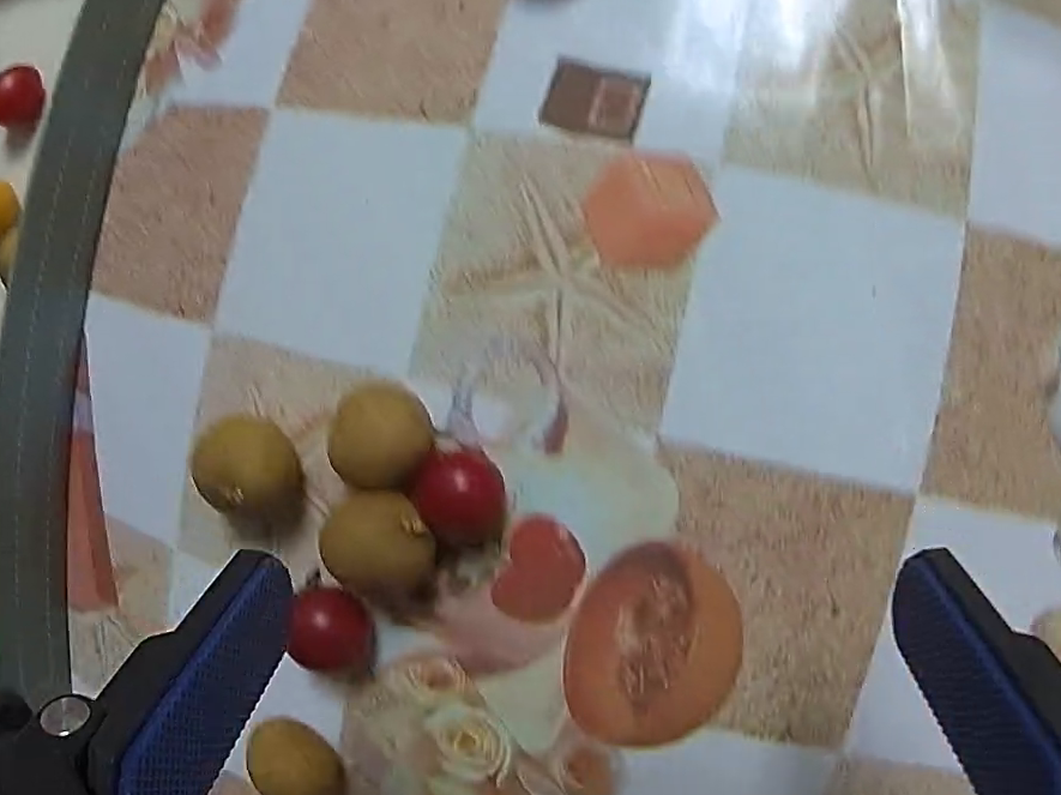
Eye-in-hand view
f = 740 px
**Would you mind estimating how wide the red cherry tomato located at (458, 487) is, in millimeters? No need to be exact.**
Around 21 mm.

**Could you estimate how far the red cherry tomato located at (458, 487) is from the camera, in millimeters? No need to be exact.**
Around 158 mm.

